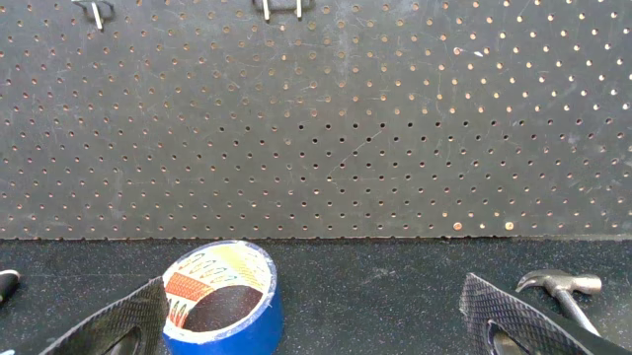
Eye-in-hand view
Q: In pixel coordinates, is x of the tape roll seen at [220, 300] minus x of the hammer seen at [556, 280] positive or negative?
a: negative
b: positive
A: a
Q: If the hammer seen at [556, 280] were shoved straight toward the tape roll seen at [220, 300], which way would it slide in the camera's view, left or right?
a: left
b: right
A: a
